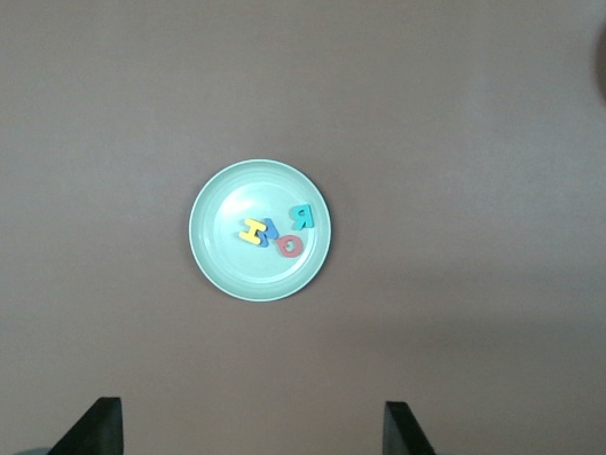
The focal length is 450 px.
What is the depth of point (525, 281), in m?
0.649
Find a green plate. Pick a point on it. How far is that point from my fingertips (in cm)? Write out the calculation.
Where the fingertips would meet: pixel (254, 423), depth: about 16.4 cm
Green plate: pixel (215, 234), depth: about 64.3 cm
Forward = object depth - fingertip depth = 64.3 - 16.4 = 47.9 cm
Right of the fingertips: about -8.5 cm
Down from the fingertips: about -9.3 cm
Total distance = sqrt(forward^2 + right^2 + down^2) = sqrt(47.9^2 + (-8.5)^2 + (-9.3)^2) = 49.5 cm
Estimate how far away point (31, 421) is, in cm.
68.2
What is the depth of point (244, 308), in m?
0.660
